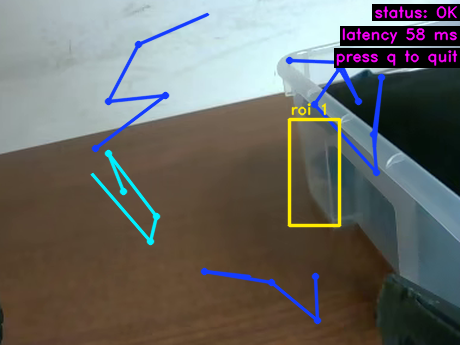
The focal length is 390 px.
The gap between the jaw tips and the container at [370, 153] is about 0.146 m.
